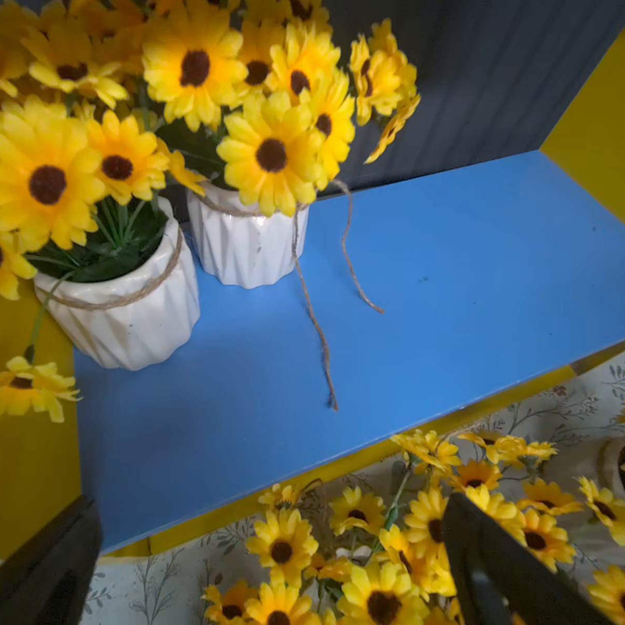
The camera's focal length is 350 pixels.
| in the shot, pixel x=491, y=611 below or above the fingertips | below |
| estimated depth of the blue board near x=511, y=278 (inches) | 11.5 |
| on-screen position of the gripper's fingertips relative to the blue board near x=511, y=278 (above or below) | below |
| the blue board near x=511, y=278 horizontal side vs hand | right |
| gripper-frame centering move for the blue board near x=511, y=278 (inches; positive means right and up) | (7.9, -0.8) |
